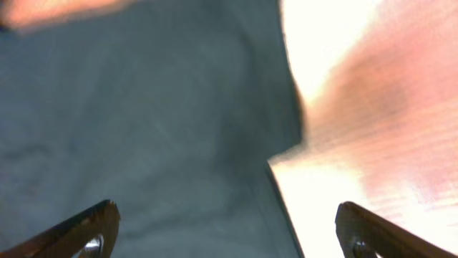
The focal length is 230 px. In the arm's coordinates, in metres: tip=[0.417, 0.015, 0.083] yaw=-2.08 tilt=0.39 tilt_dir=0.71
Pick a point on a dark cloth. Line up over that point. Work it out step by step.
Dark cloth: at (150, 115)
Spot straight below the gripper: (271, 141)
Error right in the image: about -0.114 m
Error up in the image: about 0.009 m
Image right, in the arm's axes = (cos(yaw), sin(yaw)) = (cos(-2.08), sin(-2.08)) = (-0.487, -0.873)
Image up, in the arm's axes = (-sin(yaw), cos(yaw)) = (0.873, -0.487)
Move = error right * image right + error up * image up = -0.114 * (-0.487, -0.873) + 0.009 * (0.873, -0.487) = (0.063, 0.095) m
Goal = tip + move = (0.417, 0.015) + (0.063, 0.095) = (0.480, 0.110) m
Length of the move = sqrt(0.063^2 + 0.095^2) = 0.114 m
Lined up before the move (within 0.02 m)? 0.114 >= 0.02, so no
